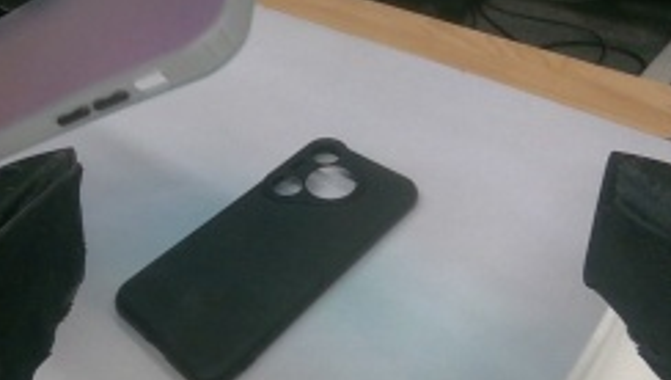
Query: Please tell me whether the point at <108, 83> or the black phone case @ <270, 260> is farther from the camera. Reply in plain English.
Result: The farther one is the black phone case @ <270, 260>.
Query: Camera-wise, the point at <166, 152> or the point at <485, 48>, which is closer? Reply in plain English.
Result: The point at <166, 152> is closer to the camera.
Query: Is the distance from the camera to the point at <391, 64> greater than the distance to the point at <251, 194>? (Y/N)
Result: Y
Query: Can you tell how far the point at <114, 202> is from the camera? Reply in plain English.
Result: Roughly 35.1 centimetres.
